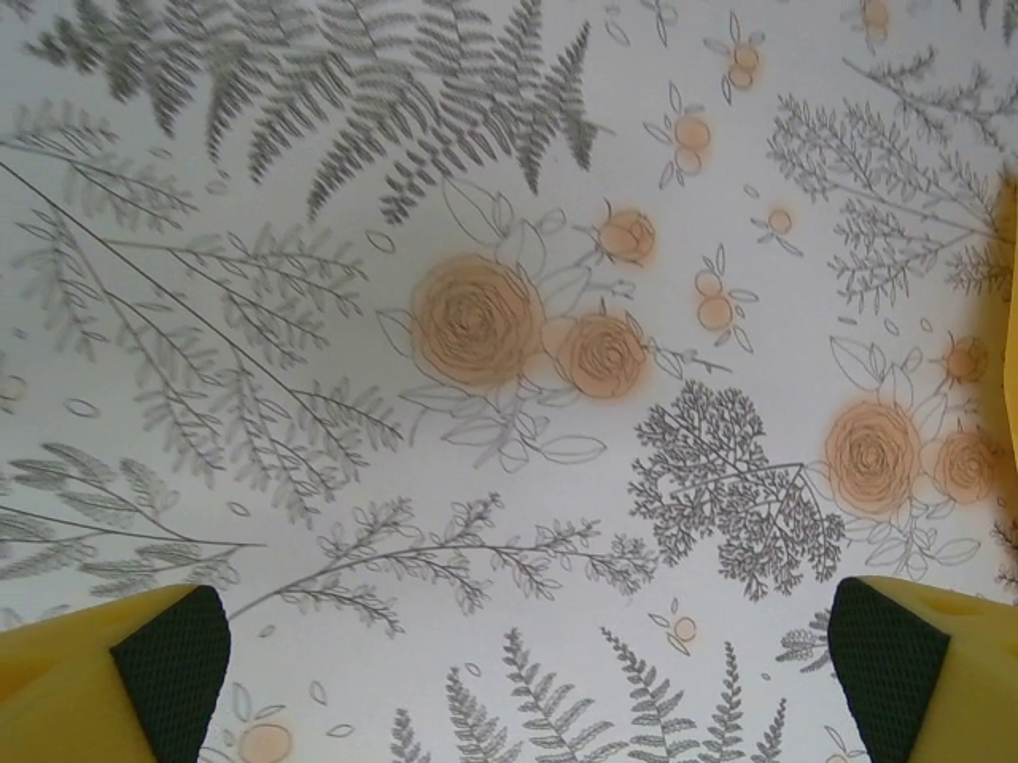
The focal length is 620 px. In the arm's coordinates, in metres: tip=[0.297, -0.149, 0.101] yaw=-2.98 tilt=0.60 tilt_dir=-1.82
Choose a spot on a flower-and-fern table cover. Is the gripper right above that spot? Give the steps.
Flower-and-fern table cover: pixel (517, 342)
Spot straight below the gripper: (441, 530)
Gap right in the image ≈ 0.022 m
Gap up in the image ≈ 0.055 m
Image right, in the arm's axes = (cos(yaw), sin(yaw)) = (cos(-2.98), sin(-2.98)) = (-0.987, -0.161)
Image up, in the arm's axes = (-sin(yaw), cos(yaw)) = (0.161, -0.987)
Move = gap right × image right + gap up × image up = 0.022 × (-0.987, -0.161) + 0.055 × (0.161, -0.987) = (-0.013, -0.058) m
Target = tip + move = (0.297, -0.149) + (-0.013, -0.058) = (0.284, -0.207) m
Distance to move = √((-0.013)² + (-0.058)²) = 0.059 m
Lined up (within 0.02 m)? 0.059 ≥ 0.02, so no
